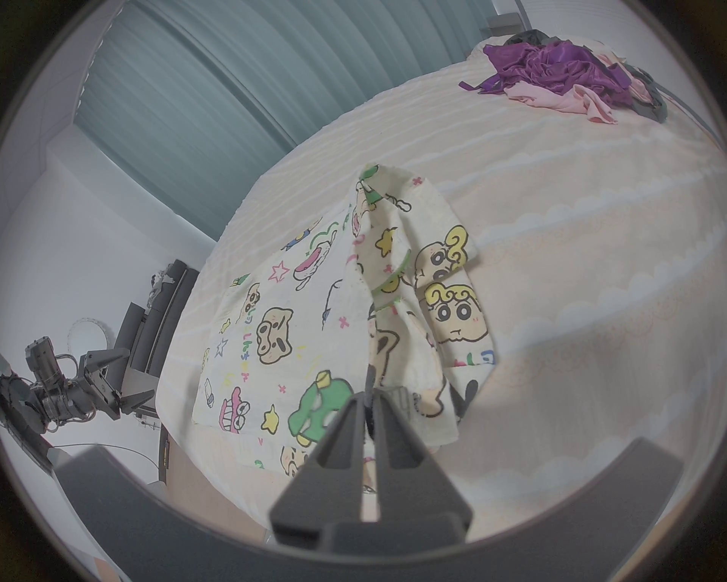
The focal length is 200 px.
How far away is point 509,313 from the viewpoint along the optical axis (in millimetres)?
99

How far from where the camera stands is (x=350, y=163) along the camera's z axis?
34.3 centimetres

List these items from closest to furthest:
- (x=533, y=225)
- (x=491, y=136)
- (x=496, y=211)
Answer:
1. (x=533, y=225)
2. (x=496, y=211)
3. (x=491, y=136)

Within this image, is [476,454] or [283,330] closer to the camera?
[476,454]

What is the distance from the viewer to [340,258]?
0.480ft

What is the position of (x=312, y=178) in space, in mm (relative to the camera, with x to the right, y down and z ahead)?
(-121, -272, 423)

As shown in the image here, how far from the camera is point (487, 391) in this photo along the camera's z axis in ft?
0.284

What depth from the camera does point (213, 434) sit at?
7.22 inches

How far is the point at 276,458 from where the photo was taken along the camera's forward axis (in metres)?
0.117

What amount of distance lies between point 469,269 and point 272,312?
0.165 m

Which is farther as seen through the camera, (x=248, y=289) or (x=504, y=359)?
(x=248, y=289)

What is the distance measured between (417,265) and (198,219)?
2535mm

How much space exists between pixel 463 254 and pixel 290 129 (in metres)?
1.632

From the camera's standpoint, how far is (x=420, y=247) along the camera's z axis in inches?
4.90

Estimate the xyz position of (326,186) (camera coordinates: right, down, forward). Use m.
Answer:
(-0.069, -0.198, 0.340)

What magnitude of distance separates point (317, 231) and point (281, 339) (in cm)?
10.8

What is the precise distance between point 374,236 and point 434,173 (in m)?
0.140

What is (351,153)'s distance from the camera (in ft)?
1.226

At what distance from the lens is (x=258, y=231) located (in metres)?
0.442

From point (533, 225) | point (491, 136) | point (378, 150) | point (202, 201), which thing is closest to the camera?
point (533, 225)

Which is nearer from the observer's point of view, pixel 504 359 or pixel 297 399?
pixel 504 359

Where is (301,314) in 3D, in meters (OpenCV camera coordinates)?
(-0.047, 0.017, 0.147)

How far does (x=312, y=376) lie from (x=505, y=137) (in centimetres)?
31.5
